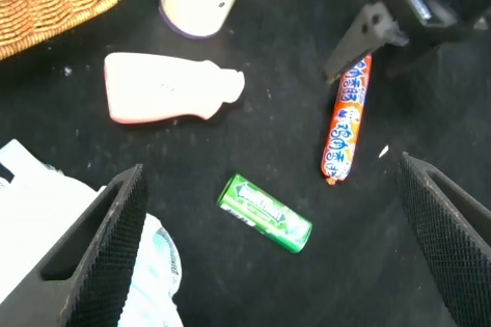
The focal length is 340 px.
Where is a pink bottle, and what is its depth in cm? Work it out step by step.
Position in the image: (162, 88)
Edges: (107, 88), (242, 88)
Size in pixels = 242 − 107 = 135 px
Actual size ≈ 11.2 cm
Distance = focal length × actual size ÷ size in pixels = 340 × 11.2 ÷ 135 = 28.2 cm
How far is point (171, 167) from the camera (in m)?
0.272
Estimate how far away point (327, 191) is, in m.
0.326
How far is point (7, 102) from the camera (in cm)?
23.8
